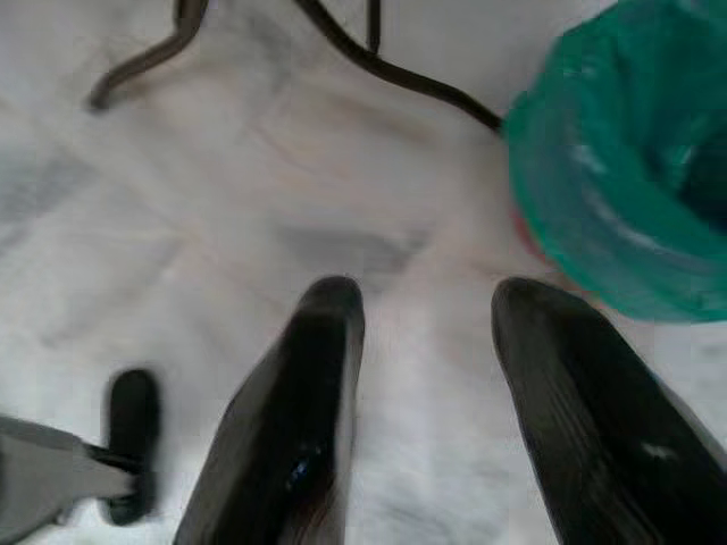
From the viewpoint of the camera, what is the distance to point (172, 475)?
2.013 ft

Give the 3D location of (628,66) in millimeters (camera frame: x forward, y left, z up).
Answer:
(430, -251, 191)

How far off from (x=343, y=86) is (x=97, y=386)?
577 mm

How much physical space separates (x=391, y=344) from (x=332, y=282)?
566mm

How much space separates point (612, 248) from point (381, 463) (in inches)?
15.94

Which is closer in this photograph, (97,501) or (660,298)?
(660,298)

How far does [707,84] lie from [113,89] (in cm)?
77.9

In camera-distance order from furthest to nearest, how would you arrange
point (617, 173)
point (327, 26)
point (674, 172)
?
point (674, 172)
point (327, 26)
point (617, 173)

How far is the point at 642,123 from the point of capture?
19.56 inches

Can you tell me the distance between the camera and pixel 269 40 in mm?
741

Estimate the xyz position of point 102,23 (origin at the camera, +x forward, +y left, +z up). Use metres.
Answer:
(0.816, 0.467, 0.440)

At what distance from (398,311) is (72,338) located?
46.6 centimetres

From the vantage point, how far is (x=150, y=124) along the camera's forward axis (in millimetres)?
739

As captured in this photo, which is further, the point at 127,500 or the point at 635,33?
the point at 127,500

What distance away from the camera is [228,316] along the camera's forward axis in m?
0.652

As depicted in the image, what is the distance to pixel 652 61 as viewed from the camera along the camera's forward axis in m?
0.448

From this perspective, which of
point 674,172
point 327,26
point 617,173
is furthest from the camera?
point 674,172

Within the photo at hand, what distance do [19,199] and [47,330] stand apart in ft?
0.706

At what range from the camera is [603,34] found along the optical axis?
16.63 inches

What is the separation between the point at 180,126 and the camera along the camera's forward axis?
0.730m

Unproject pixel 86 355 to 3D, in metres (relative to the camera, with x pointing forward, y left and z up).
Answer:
(0.645, 0.391, -0.123)

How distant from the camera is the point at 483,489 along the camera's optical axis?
61.4cm
